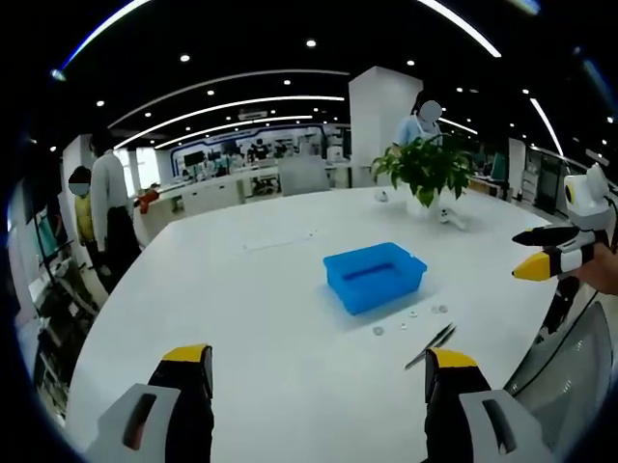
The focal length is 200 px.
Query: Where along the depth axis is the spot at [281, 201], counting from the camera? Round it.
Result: 1.00 m
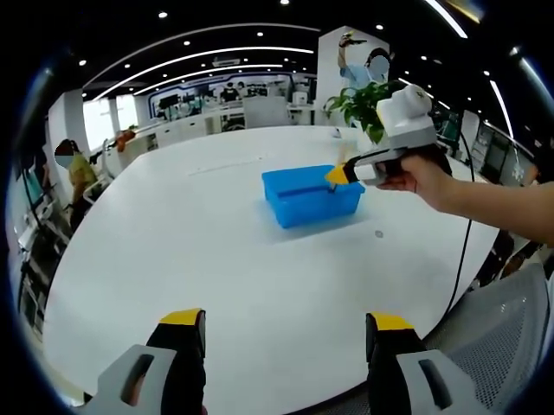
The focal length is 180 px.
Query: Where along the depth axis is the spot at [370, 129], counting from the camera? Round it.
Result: 0.55 m
